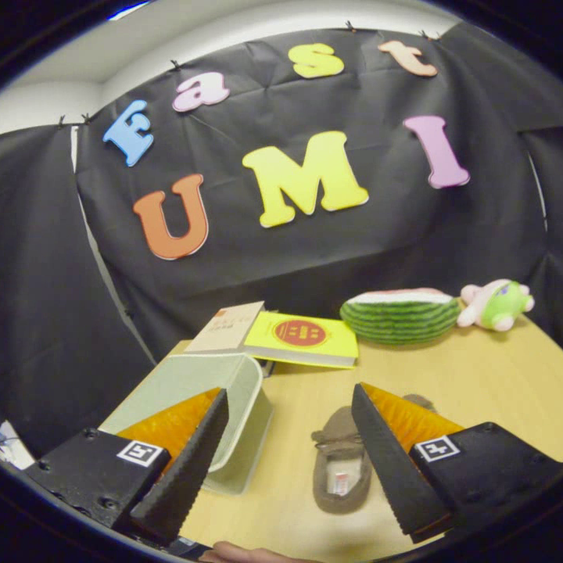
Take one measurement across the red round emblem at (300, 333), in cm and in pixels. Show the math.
Physical size ≈ 12.7 cm
Endpoints: (274, 330), (326, 336)
Size in pixels = sqrt((326 - 274)^2 + (336 - 330)^2) = 52 px
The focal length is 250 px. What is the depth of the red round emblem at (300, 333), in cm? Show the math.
Depth = focal length * physical size / size in pixels = 250 * 12.7 / 52 = 61.1 cm
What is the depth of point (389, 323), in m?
0.512
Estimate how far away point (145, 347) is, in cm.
107.0
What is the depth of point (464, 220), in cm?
65.2
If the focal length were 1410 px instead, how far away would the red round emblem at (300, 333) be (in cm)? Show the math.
Depth = focal length * physical size / size in pixels = 1410 * 12.7 / 52 = 344.4 cm
